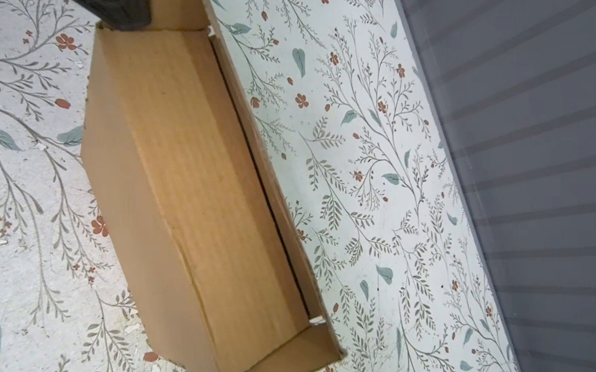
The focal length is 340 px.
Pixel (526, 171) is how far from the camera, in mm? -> Pixel (526, 171) has a depth from the camera of 503 millimeters.
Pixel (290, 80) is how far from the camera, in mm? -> Pixel (290, 80) has a depth from the camera of 394 millimeters.
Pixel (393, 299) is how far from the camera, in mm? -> Pixel (393, 299) has a depth from the camera of 418 millimeters.
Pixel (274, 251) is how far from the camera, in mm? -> Pixel (274, 251) has a depth from the camera of 154 millimeters.
